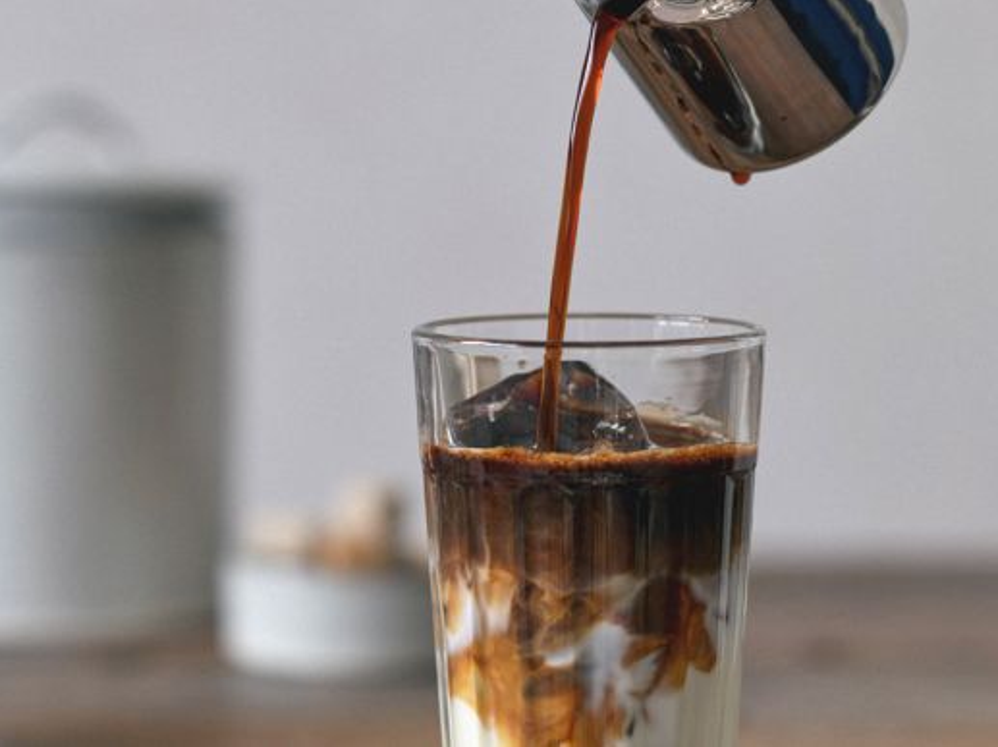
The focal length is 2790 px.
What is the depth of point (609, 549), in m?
0.648
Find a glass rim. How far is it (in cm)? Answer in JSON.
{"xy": [690, 340], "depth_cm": 64.4}
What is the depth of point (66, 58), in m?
1.268
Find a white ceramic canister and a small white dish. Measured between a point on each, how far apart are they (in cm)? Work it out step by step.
White ceramic canister: pixel (41, 377), depth ≈ 94.7 cm
Small white dish: pixel (325, 620), depth ≈ 90.4 cm
Difference across the image ≈ 12.5 cm
Depth difference = 94.7 - 90.4 = 4.3 cm
Total distance = √(difference across the image² + depth difference²) = √(12.5² + 4.3²) = 13.2 cm
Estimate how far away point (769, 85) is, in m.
0.652
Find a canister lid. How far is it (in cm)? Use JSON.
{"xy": [39, 165], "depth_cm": 96.0}
